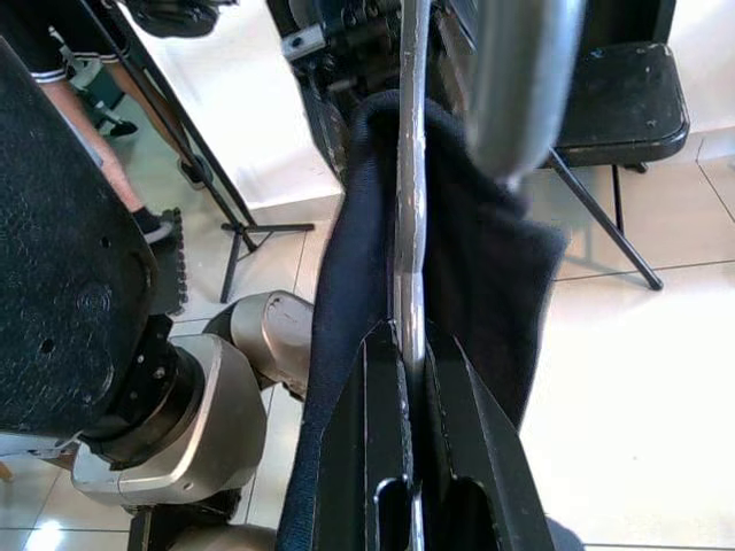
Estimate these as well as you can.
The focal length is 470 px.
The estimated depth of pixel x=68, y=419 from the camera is 0.21 meters.
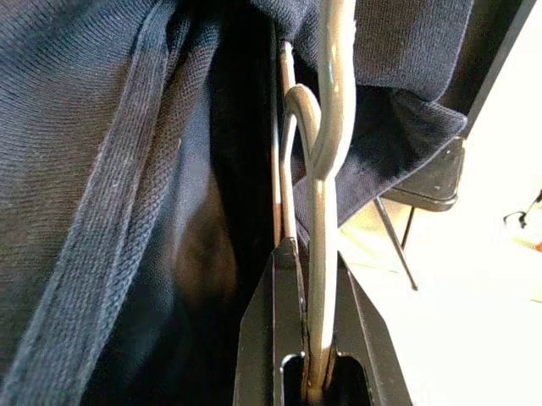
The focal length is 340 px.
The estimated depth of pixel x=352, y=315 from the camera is 0.07 meters.
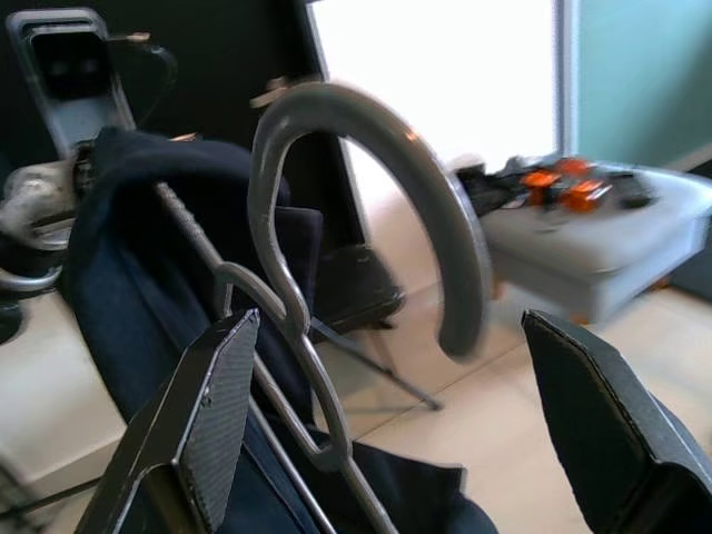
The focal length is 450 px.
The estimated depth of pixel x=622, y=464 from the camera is 0.07 meters.
